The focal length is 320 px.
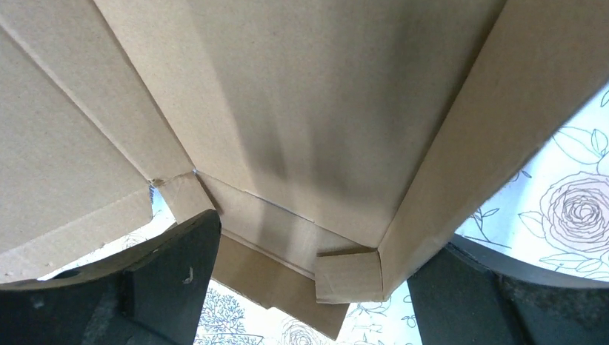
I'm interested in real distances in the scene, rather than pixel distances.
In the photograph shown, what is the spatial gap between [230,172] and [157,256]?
9.5cm

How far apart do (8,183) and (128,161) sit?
4.8 cm

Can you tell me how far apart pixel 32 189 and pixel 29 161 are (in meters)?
0.017

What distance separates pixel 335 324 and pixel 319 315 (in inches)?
0.39

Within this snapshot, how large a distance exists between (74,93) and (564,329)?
17.0cm

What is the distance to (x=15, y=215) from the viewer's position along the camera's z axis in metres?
0.154

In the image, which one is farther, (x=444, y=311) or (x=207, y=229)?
(x=207, y=229)

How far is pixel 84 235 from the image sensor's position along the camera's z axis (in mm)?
187

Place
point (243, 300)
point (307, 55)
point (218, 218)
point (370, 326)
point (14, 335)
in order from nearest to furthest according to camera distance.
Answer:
point (14, 335), point (307, 55), point (218, 218), point (370, 326), point (243, 300)

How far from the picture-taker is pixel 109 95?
14.1 centimetres

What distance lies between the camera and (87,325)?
0.062m

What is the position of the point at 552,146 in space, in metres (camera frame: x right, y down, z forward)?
(0.123, -0.013, 0.155)

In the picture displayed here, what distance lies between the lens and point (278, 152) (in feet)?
0.446

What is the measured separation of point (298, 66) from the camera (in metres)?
0.092

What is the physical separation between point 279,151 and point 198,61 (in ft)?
0.150

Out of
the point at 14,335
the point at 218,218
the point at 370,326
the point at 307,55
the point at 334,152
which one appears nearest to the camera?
the point at 14,335

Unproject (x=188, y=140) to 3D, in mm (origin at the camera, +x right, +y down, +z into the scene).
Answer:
(-62, -17, 172)

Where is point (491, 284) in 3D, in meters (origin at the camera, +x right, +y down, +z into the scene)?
(0.042, 0.025, 0.070)

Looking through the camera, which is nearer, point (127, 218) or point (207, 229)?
point (207, 229)

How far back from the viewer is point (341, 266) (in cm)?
17.0

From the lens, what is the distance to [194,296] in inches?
4.61

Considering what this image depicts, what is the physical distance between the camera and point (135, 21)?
0.115 m

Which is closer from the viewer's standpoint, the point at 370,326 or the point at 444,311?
the point at 444,311
